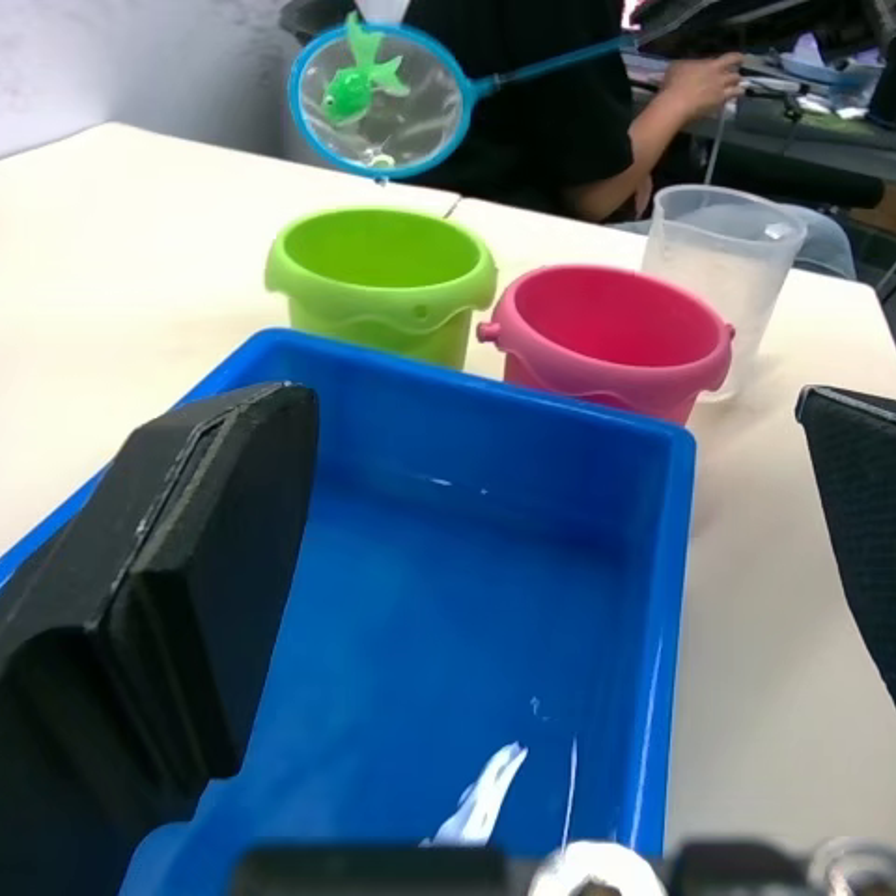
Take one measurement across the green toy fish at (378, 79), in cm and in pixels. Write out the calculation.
True span ≈ 2.9 cm
Endpoints: (343, 69), (409, 89)
Span in the image = √((409 − 343)² + (89 − 69)²) = 69 px
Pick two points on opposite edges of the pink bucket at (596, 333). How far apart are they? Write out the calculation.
True span ≈ 10.6 cm
Endpoints: (496, 309), (728, 365)
Span in the image = √((728 − 496)² + (365 − 309)²) = 239 px
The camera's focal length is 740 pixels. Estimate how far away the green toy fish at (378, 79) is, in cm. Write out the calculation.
Depth = focal length × true span ÷ span in the image = 740 × 2.9 ÷ 69 = 31.1 cm
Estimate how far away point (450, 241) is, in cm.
37.0
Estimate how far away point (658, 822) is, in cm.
14.2
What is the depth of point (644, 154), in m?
0.98
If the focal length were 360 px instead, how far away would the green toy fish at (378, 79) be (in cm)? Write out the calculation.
Depth = focal length × true span ÷ span in the image = 360 × 2.9 ÷ 69 = 15.1 cm
